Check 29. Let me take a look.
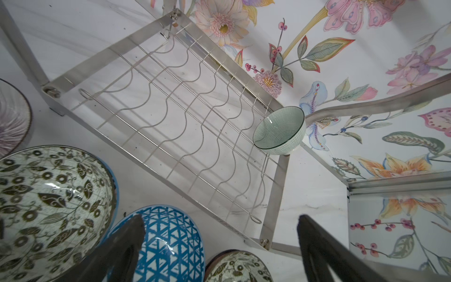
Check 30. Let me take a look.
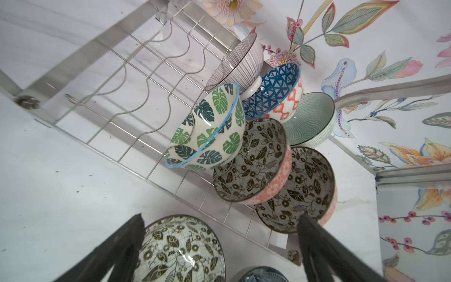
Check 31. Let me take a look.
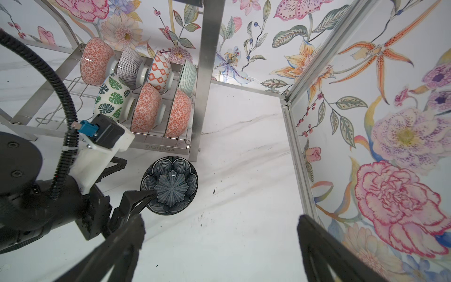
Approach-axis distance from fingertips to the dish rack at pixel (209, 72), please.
6.4 inches
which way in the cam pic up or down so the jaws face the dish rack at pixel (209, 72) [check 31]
up
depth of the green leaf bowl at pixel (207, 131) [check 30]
9.7 inches
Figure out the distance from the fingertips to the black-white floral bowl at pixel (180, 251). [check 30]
6.2 inches
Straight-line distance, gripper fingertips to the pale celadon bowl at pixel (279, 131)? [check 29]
11.4 inches
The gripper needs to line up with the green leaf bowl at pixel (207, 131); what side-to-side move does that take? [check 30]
left 0.6 inches
